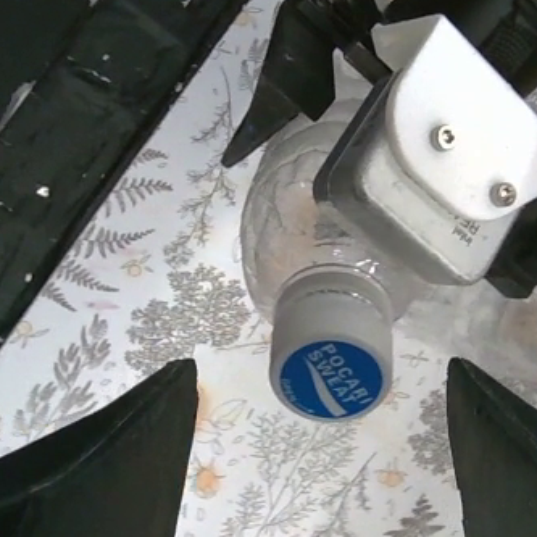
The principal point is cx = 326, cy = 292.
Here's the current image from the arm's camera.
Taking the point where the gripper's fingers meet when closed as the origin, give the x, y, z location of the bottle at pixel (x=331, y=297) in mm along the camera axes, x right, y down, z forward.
[3, -18, 11]
